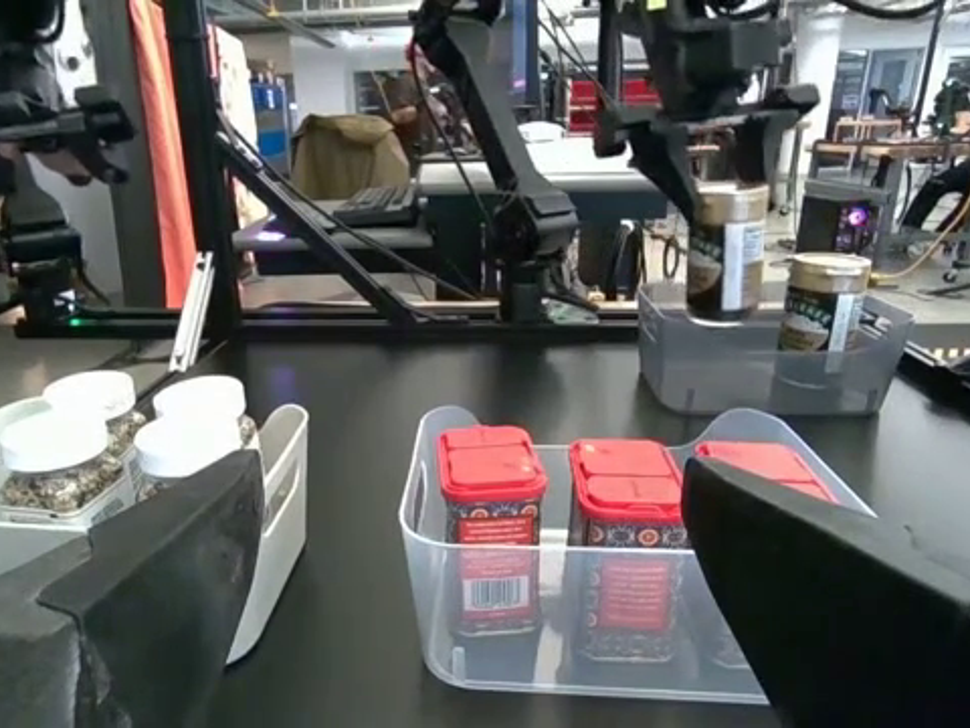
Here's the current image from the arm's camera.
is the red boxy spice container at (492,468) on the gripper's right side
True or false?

true

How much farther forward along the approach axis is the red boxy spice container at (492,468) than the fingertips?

It's 16.2cm.

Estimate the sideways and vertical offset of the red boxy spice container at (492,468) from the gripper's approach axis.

You'd move 2.2cm right and 8.9cm down.

